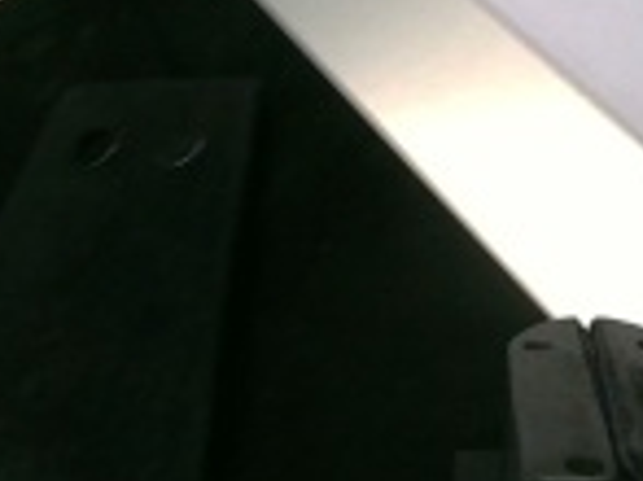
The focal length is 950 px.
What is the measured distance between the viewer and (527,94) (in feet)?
0.532

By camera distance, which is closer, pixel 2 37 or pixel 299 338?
pixel 299 338

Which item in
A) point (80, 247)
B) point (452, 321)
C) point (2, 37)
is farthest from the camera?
point (2, 37)

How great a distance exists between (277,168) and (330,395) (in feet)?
0.146

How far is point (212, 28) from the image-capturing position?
192mm

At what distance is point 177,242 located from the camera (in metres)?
0.165

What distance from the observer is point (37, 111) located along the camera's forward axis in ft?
0.645

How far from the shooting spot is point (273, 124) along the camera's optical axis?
176 mm

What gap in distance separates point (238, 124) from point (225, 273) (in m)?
0.030

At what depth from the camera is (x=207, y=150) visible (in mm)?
174

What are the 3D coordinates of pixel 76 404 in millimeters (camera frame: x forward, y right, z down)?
(155, -37, 26)

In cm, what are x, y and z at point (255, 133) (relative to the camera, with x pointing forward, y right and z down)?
(17.5, -1.1, -1.9)

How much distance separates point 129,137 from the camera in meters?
0.181

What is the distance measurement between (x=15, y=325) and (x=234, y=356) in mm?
38

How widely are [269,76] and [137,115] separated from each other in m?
0.025

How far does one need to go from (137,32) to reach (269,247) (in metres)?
0.060

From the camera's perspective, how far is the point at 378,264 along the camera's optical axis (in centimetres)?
15.5

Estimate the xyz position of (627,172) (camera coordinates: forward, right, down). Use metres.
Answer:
(0.149, 0.049, -0.011)

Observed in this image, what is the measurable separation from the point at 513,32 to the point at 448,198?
36 mm

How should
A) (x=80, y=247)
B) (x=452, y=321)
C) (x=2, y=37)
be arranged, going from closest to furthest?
(x=452, y=321) < (x=80, y=247) < (x=2, y=37)

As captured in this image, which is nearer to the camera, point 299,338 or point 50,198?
point 299,338

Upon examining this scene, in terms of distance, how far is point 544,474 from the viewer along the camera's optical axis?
2.91 inches
